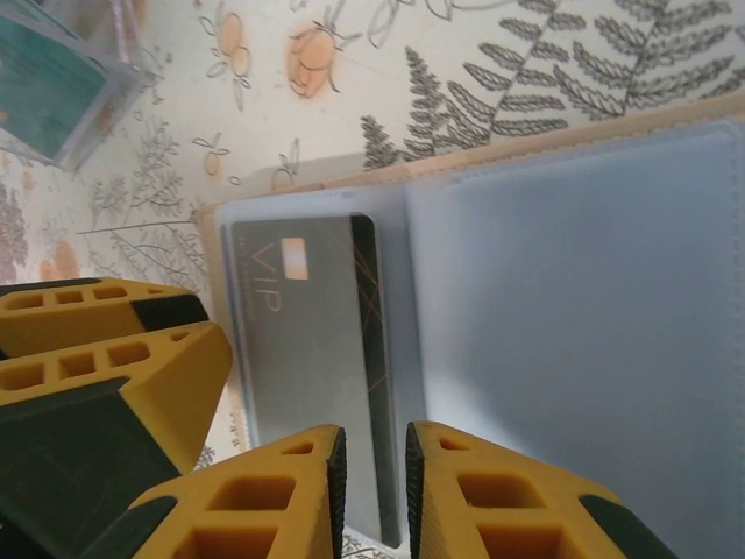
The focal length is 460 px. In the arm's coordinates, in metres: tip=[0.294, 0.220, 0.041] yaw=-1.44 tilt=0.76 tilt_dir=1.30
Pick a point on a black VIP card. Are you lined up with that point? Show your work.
Black VIP card: at (309, 315)
Going straight down, the gripper lands at: (436, 407)
Offset right in the picture ≈ -0.034 m
Offset up in the picture ≈ 0.019 m
Picture right, in the arm's axes = (cos(yaw), sin(yaw)) = (cos(-1.44), sin(-1.44)) = (0.130, -0.991)
Picture up, in the arm's axes = (-sin(yaw), cos(yaw)) = (0.991, 0.130)
Move = offset right × picture right + offset up × picture up = -0.034 × (0.130, -0.991) + 0.019 × (0.991, 0.130) = (0.014, 0.036) m
Target = tip + move = (0.294, 0.220) + (0.014, 0.036) = (0.308, 0.256) m
Length of the move = √(0.014² + 0.036²) = 0.039 m
Lined up (within 0.02 m)? 0.039 ≥ 0.02, so no
